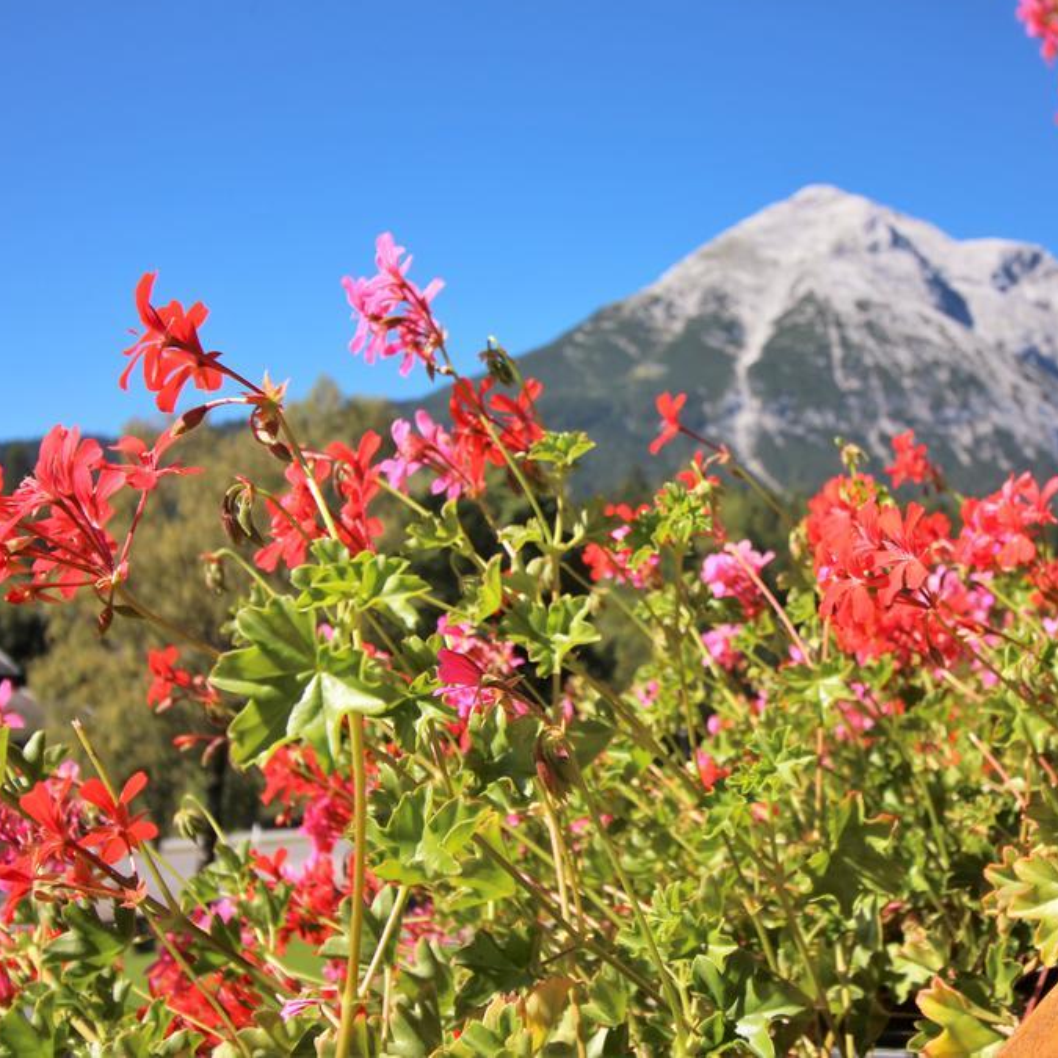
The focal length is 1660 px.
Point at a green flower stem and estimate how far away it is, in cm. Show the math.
Pixel: (629, 894)
Edge pixels: (571, 759), (690, 1029)
Apparent size = √((690 - 571)² + (1029 - 759)²) = 295 px
Real size ≈ 11.8 cm
Distance from the camera = focal length · real size / apparent size = 1660 · 11.8 / 295 = 66.4 cm
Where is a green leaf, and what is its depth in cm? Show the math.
Pixel: (295, 682)
Edge pixels: (215, 666), (398, 702)
Apparent size = √((398 - 215)² + (702 - 666)²) = 187 px
Real size ≈ 6.1 cm
Distance from the camera = focal length · real size / apparent size = 1660 · 6.1 / 187 = 54.1 cm
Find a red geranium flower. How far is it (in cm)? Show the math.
Pixel: (171, 348)
Edge pixels: (146, 273), (174, 408)
Apparent size = √((174 - 146)² + (408 - 273)²) = 138 px
Real size ≈ 5.4 cm
Distance from the camera = focal length · real size / apparent size = 1660 · 5.4 / 138 = 65.0 cm
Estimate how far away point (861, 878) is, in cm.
81.2
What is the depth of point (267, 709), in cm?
53.7
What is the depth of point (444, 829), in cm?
57.2
